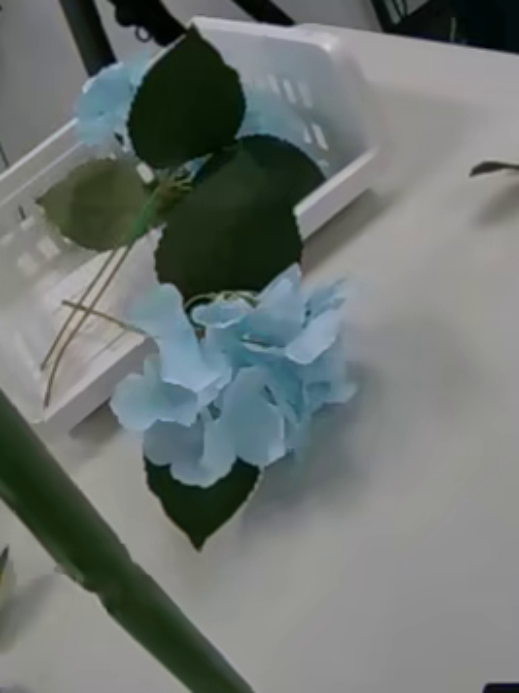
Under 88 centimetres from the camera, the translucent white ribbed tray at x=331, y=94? yes
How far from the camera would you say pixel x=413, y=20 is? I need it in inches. 95.2 inches
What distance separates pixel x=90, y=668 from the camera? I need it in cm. 41.6 centimetres
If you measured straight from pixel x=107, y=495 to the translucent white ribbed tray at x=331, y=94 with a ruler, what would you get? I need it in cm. 34.2 centimetres
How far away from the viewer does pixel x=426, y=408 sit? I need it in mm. 437 millimetres
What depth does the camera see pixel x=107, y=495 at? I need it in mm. 505 millimetres
